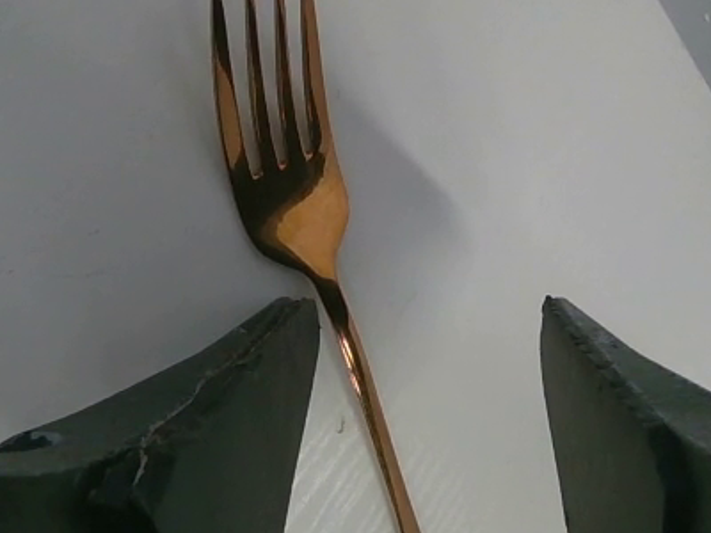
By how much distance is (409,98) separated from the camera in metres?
0.156

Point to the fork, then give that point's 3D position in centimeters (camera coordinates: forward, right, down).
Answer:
[295,203], at (14.7, -1.2, -1.3)

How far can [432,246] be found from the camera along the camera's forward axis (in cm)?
17.1

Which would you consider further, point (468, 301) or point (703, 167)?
point (703, 167)

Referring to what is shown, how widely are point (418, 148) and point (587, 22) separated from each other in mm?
62

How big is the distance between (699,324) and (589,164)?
0.294ft

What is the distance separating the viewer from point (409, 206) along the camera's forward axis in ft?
0.538

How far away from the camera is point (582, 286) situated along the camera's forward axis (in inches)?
7.95

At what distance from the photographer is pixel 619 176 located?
0.198m

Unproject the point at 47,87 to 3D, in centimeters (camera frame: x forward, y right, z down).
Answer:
(12.1, -5.2, -3.0)

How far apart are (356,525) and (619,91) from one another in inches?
5.42

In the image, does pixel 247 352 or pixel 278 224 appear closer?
pixel 247 352

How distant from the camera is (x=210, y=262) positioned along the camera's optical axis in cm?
14.3

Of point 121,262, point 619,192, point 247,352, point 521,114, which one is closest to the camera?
point 247,352

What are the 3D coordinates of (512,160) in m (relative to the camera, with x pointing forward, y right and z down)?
(0.176, 0.041, -0.027)

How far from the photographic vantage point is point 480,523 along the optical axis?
206 mm

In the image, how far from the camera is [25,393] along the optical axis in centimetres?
13.3

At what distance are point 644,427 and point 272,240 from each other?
0.088 meters
